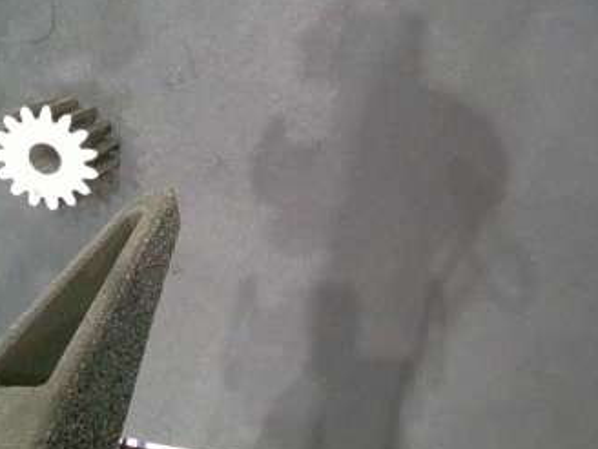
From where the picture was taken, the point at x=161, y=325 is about 13.8 inches away.
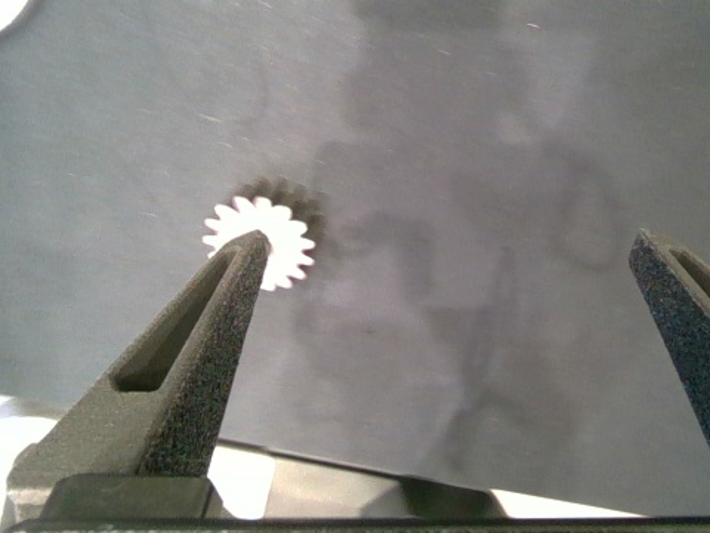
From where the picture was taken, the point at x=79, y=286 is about 11.9 inches away.
